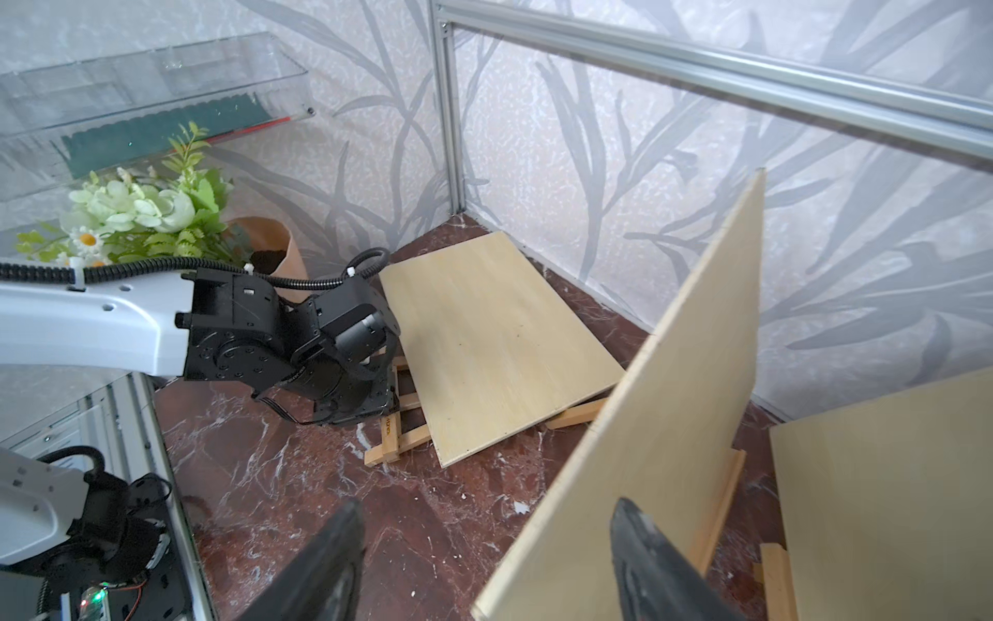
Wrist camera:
1. Grasp planning: width of the thin plywood board @ [505, 356]?
Something like 29 cm.
2. Checking: how far is the thin plywood board @ [505, 356] from my camera right now?
56 cm from the camera.
